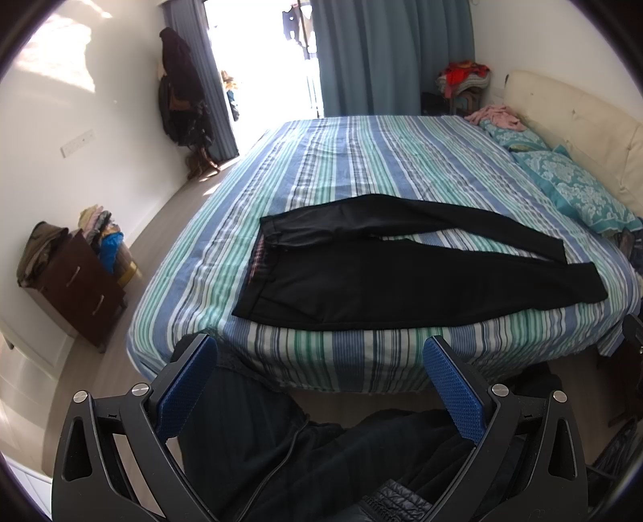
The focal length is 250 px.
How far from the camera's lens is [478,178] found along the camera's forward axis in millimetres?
785

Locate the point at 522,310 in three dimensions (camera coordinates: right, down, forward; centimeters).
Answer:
(37.6, 8.1, 33.9)

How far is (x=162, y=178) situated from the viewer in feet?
7.080

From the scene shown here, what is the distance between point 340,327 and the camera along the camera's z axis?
0.395m

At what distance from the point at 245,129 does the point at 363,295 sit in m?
3.508

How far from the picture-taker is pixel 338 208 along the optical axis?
2.217 feet

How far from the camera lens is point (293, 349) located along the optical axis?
1.304 feet

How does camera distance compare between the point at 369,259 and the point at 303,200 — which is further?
the point at 303,200

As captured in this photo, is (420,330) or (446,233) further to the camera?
(446,233)

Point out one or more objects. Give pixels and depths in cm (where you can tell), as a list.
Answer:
- striped bed (361,169): 91.6 cm
- brown dresser (80,289)

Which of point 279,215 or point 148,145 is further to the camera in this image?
point 148,145

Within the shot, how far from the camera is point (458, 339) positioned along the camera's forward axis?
1.146 feet

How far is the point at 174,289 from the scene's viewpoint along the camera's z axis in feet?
1.735

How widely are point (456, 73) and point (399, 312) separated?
2753mm

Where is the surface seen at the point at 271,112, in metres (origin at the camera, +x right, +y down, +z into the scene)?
(-0.725, -2.359, 3.249)

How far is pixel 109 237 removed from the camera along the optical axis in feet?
3.678

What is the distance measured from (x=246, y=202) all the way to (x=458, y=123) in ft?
5.342

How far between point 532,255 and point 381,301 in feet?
1.346
